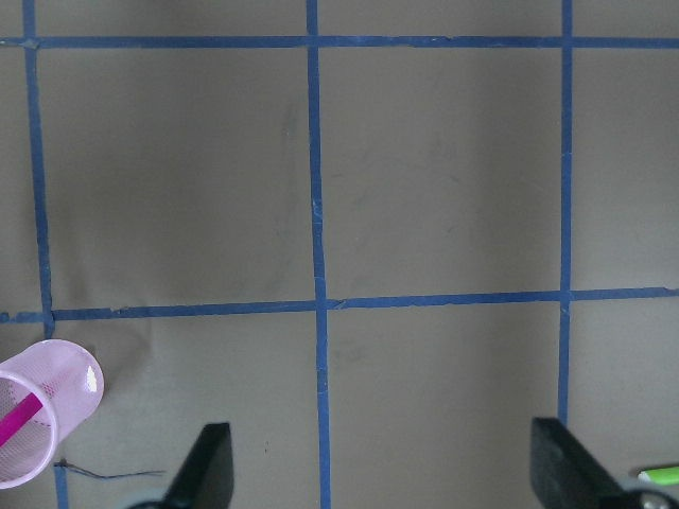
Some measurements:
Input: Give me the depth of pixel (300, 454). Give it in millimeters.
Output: about 476 mm
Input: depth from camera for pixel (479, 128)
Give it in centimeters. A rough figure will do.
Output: about 45 cm
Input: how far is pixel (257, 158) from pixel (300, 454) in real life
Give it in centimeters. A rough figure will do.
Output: about 28 cm
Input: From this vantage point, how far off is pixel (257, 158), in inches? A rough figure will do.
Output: about 17 in
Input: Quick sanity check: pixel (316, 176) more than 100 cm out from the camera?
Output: no
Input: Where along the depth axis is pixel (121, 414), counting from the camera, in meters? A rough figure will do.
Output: about 0.46 m
